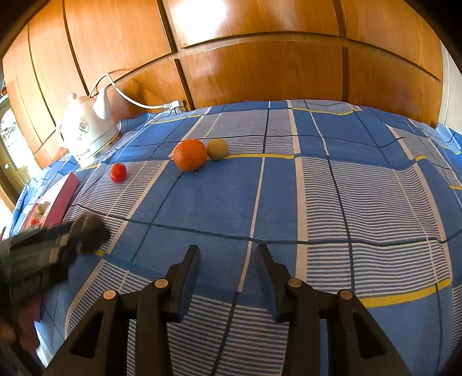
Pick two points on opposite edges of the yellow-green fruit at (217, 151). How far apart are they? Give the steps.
Physical size ≈ 2.7 cm
Edges: (217, 138), (217, 160)
Size in the image = 160 - 138 = 22 px
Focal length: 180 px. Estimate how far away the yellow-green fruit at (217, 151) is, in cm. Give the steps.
Depth = focal length × physical size / size in the image = 180 × 2.7 / 22 = 22.1 cm
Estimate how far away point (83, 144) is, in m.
0.301
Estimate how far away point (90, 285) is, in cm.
11.6
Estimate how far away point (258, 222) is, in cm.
14.0
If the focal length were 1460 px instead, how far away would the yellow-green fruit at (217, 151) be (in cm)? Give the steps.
Depth = focal length × physical size / size in the image = 1460 × 2.7 / 22 = 179.2 cm
